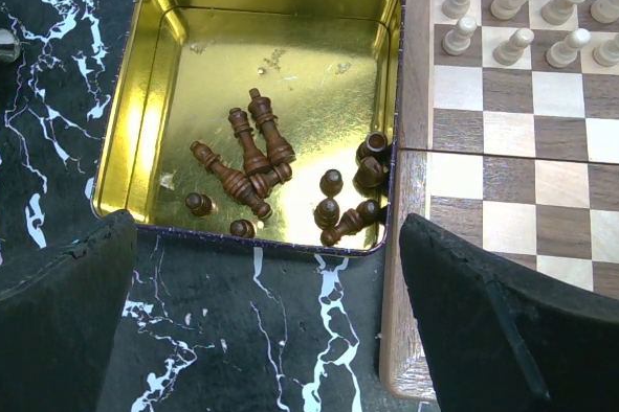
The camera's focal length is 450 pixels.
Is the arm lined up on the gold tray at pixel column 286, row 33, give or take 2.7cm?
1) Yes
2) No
2

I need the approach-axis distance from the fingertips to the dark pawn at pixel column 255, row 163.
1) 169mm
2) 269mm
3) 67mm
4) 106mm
4

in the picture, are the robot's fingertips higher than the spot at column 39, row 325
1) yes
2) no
1

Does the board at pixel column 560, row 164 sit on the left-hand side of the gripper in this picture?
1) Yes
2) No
2

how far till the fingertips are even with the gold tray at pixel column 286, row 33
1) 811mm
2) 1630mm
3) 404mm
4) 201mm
4

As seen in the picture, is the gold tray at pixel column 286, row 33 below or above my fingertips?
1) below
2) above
2

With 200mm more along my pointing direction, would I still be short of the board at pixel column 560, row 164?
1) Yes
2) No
2

